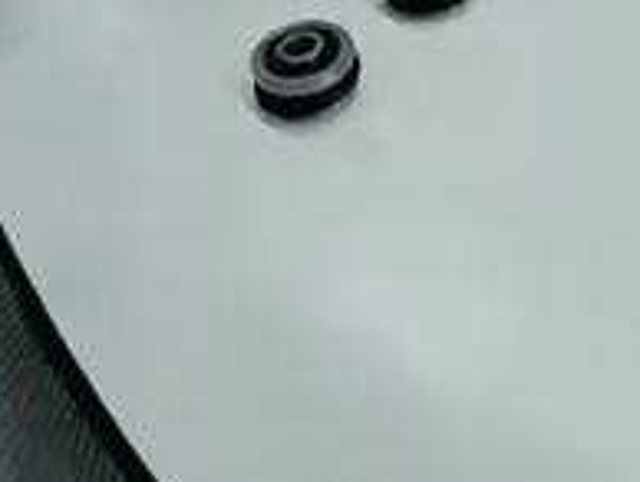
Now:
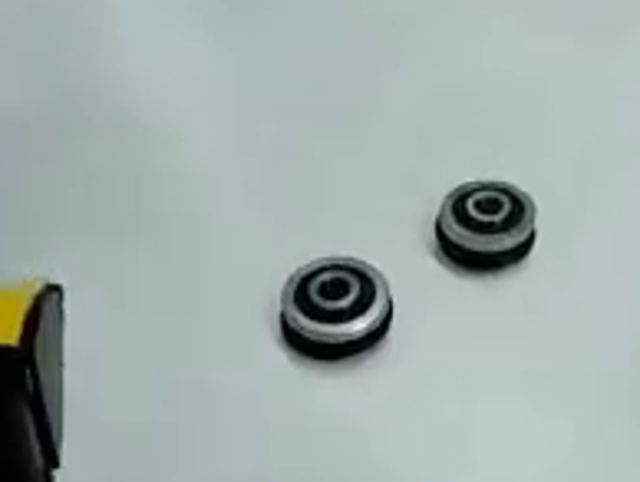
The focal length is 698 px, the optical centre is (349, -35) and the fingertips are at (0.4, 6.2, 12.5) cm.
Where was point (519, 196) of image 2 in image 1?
out of view
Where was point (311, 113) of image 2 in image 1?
out of view
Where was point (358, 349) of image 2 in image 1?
[330, 101]
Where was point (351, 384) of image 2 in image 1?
[329, 138]
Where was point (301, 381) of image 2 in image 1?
[281, 142]
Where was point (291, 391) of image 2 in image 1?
[277, 152]
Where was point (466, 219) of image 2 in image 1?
out of view
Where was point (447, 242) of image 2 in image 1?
out of view
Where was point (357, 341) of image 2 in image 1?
[329, 92]
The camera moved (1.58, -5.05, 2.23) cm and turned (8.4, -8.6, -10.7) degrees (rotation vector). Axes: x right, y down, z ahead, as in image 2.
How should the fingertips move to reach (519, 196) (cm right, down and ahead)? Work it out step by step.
In image 1: out of view, so can't triangulate
Estimated depth ≈ 28.5 cm
Right of the camera ≈ 7.4 cm
Down from the camera ≈ 10.0 cm
Offset = (right, down, depth) - fingertips = (7.4, 10.0, 28.5) - (0.4, 6.2, 12.5) = (7.0, 3.8, 16.0) cm
Between the fingers? no
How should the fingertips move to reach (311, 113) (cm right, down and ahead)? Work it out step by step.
In image 1: out of view, so can't triangulate
Estimated depth ≈ 39.1 cm
Right of the camera ≈ -2.2 cm
Down from the camera ≈ 8.5 cm
Offset = (right, down, depth) - fingertips = (-2.2, 8.5, 39.1) - (0.4, 6.2, 12.5) = (-2.6, 2.3, 26.6) cm
Between the fingers? no
